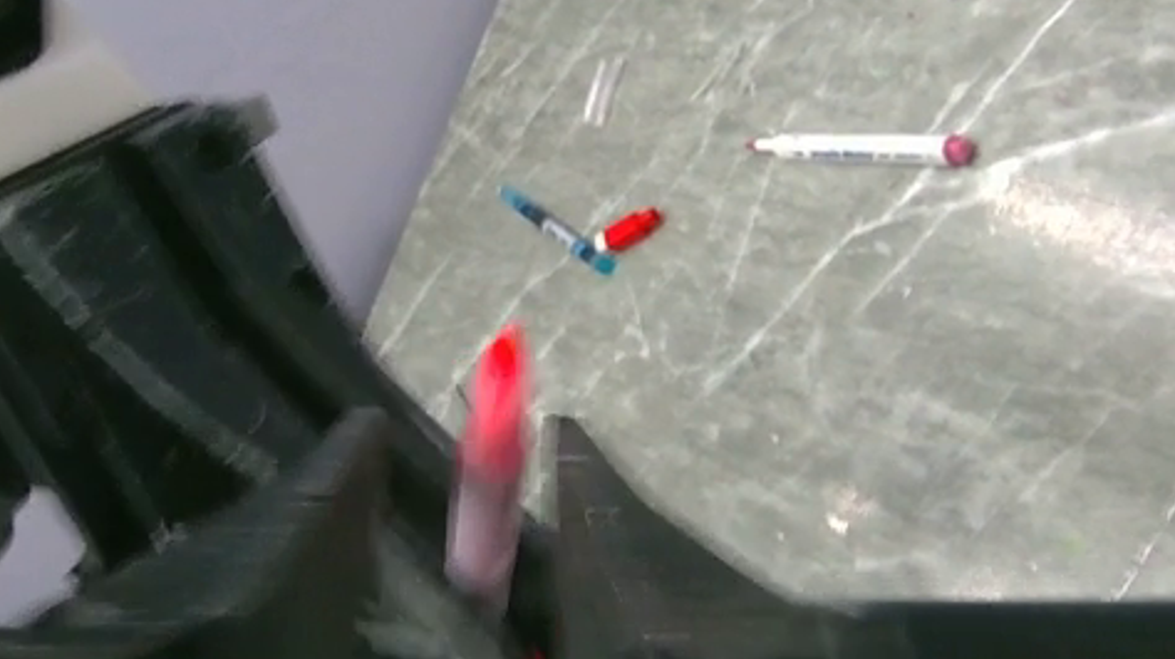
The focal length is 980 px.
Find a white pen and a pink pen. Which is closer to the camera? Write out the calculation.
White pen: at (836, 149), depth ≈ 44.9 cm
Pink pen: at (489, 479), depth ≈ 15.0 cm
Compare the depths: 15.0 < 44.9
Closer: pink pen
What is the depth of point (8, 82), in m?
0.188
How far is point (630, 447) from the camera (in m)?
0.519
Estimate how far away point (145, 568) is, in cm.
8.7
